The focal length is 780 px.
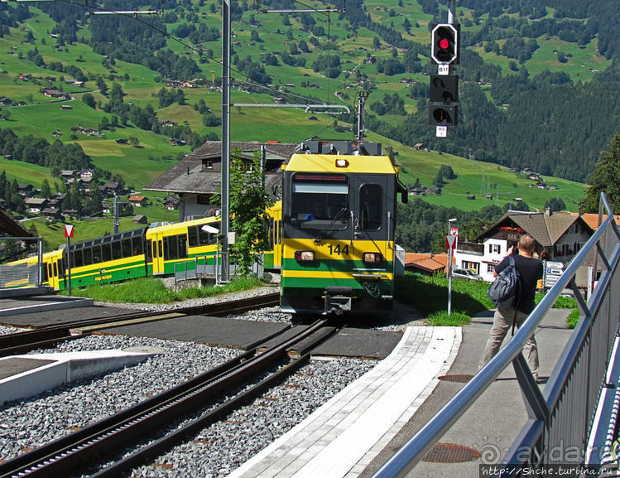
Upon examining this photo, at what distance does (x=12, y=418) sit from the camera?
7.16 meters

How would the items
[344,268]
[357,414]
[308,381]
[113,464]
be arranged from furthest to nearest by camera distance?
[344,268]
[308,381]
[357,414]
[113,464]

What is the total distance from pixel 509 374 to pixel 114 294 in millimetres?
19453

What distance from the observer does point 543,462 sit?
286 centimetres

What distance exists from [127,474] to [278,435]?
1649 millimetres

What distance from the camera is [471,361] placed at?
1048cm

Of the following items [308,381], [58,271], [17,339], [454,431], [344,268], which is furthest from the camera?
[58,271]

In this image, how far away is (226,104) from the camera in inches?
941

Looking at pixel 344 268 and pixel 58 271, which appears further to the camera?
pixel 58 271

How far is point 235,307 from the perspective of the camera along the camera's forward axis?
56.3 feet

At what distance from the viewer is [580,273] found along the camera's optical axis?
17.1ft

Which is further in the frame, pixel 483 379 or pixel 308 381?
pixel 308 381

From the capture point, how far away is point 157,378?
9.24 m

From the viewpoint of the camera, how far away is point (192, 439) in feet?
22.4

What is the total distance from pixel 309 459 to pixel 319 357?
4940mm

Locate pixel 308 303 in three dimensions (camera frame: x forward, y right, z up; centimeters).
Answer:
(1457, -3, -120)

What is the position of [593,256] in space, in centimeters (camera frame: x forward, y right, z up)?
(596, 216, -13)

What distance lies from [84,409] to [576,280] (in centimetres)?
506

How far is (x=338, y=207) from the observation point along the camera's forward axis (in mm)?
14648

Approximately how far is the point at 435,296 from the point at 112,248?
68.4 feet

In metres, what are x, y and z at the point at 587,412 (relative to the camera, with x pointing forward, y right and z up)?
(4.14, 1.47, -0.91)

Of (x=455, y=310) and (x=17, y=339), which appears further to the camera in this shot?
(x=455, y=310)

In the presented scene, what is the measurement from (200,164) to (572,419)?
57.7 metres
